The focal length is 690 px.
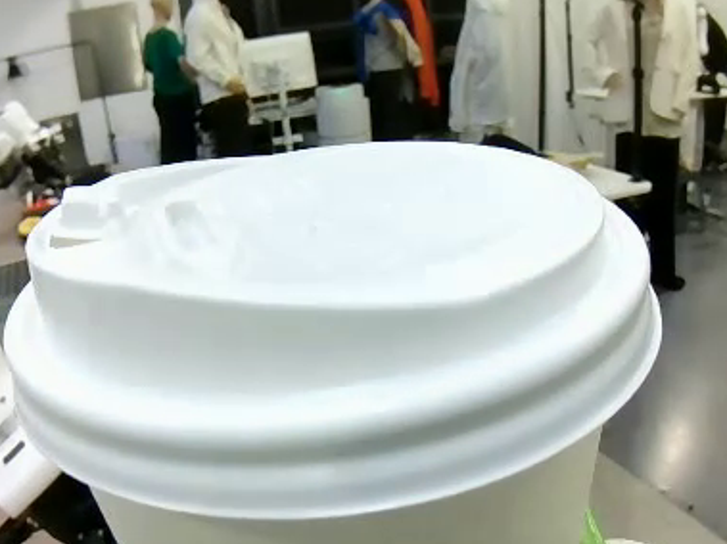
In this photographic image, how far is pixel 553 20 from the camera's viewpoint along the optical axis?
4.714 metres

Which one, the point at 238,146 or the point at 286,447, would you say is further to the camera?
the point at 238,146

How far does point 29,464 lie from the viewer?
426mm

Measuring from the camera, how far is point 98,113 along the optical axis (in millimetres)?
5835

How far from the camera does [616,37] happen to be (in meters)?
2.800

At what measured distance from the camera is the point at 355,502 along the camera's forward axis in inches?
2.47

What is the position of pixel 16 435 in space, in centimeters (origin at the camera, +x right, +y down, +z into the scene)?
(-24.4, 11.3, 44.2)

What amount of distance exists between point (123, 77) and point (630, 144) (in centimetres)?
461.1

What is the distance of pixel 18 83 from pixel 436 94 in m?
3.659

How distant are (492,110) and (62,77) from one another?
13.222 feet

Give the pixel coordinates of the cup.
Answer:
[334, 408]

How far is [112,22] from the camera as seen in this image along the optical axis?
572.1cm

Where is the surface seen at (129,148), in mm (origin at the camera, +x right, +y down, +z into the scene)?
(-2070, -1119, 5952)

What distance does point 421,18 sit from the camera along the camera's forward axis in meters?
5.663

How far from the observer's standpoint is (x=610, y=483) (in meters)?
2.028

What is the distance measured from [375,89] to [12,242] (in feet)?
13.589

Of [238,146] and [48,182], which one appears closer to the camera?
[48,182]

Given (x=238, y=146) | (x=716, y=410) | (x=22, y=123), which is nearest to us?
(x=22, y=123)
